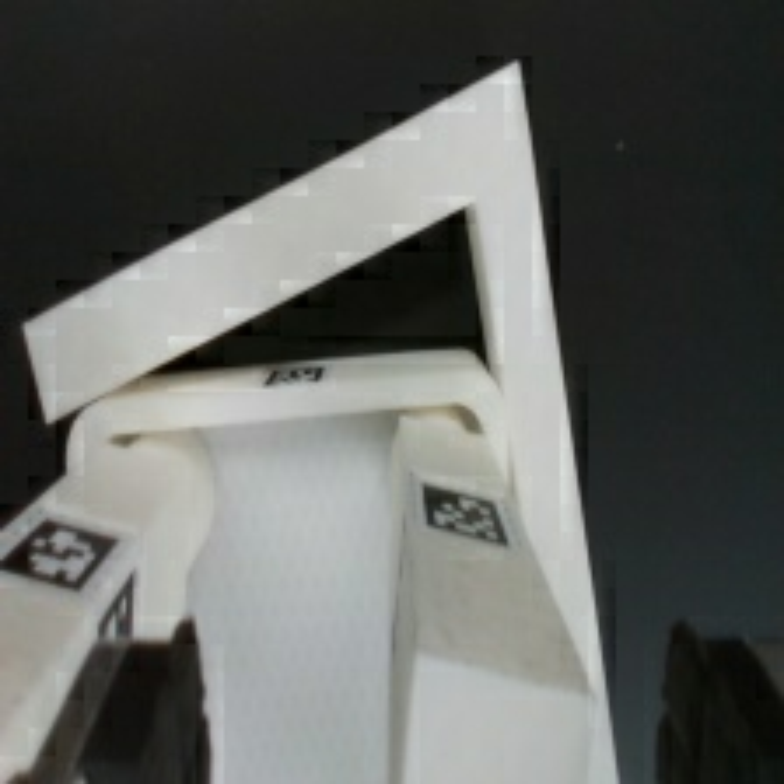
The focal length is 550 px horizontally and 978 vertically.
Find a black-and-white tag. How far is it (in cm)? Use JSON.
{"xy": [54, 554], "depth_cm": 14.5}
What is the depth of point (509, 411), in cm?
18.9
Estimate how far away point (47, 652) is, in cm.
12.2
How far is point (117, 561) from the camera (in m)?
0.148
